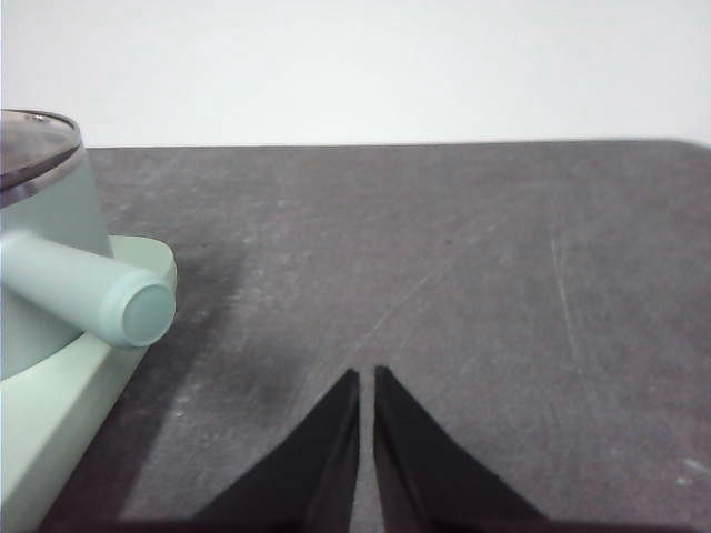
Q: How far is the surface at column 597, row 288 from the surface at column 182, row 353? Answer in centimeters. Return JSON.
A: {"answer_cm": 30.7}
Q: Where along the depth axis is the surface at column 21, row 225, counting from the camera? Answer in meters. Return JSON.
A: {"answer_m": 0.219}
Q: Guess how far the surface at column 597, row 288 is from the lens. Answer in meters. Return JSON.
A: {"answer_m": 0.387}
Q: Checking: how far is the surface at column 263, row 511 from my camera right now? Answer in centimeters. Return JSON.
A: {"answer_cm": 6.8}
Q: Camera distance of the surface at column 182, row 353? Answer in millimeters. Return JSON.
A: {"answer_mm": 331}
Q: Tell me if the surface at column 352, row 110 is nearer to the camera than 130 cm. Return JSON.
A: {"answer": true}
